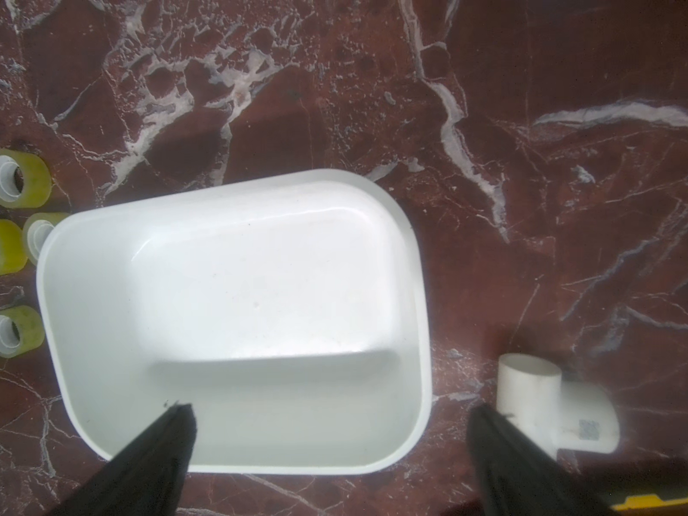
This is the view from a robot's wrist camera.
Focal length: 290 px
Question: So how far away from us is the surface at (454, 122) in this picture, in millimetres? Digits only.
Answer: 200

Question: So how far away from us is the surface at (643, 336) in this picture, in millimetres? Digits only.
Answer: 207

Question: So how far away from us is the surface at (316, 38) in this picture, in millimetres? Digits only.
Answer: 202

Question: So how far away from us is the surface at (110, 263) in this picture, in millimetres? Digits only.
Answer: 222

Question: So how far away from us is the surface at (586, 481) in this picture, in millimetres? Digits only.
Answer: 223

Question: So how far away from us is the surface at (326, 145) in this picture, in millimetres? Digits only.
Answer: 211

